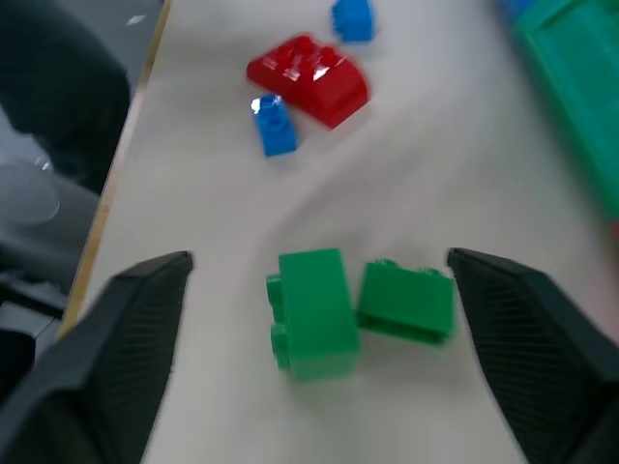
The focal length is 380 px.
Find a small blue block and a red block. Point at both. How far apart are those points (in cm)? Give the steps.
Small blue block: pixel (274, 123), depth ≈ 18.2 cm
Red block: pixel (319, 81), depth ≈ 18.5 cm
Gap in the image plane ≈ 3.0 cm
Depth gap = 18.5 - 18.2 = 0.3 cm
Distance = sqrt(gap in the image plane^2 + depth gap^2) = sqrt(3.0^2 + 0.3^2) = 3.0 cm
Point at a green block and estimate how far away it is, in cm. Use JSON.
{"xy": [314, 333], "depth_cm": 10.8}
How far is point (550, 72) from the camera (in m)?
0.160
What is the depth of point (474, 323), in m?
0.090
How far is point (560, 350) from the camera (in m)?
0.061
